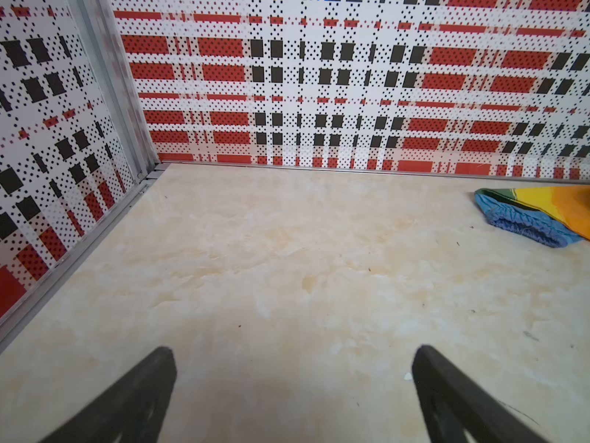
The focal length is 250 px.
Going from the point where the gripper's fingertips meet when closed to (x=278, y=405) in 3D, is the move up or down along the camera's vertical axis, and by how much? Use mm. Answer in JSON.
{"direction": "down", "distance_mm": 73}

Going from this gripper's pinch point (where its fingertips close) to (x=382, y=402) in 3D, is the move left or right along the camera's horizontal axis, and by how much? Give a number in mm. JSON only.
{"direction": "right", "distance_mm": 65}

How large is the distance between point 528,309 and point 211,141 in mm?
507

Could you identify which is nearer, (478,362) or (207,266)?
(478,362)

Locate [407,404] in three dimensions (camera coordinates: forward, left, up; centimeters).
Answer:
(18.2, -8.1, -12.4)

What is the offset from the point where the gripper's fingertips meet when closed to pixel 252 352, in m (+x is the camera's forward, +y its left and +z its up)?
(0.112, 0.034, -0.051)

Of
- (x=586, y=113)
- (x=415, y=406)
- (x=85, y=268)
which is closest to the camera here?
(x=415, y=406)

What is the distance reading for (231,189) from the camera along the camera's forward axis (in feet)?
1.29

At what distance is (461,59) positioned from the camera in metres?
0.39

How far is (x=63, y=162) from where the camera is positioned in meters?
0.33

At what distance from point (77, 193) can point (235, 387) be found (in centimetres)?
35.3

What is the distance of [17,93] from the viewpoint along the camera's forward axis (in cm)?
26.9

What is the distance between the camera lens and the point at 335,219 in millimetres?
344

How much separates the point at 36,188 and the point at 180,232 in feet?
0.58

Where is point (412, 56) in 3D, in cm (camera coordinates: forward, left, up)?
(39.1, -18.6, 24.4)

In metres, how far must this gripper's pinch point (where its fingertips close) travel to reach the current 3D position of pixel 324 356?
0.13

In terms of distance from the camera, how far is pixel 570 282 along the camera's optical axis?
0.27 meters

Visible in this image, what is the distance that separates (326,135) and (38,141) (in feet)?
1.36

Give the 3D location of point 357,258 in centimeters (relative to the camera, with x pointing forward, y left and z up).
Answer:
(28.9, -7.2, -4.0)

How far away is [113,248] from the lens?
289 mm

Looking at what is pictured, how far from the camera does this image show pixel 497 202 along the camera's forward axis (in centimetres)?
36.0

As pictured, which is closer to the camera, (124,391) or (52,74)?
(124,391)

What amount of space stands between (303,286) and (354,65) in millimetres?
342

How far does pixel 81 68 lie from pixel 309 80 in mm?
335

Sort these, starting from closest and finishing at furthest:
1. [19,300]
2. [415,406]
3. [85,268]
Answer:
1. [415,406]
2. [85,268]
3. [19,300]

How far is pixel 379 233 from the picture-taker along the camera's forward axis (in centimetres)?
32.4
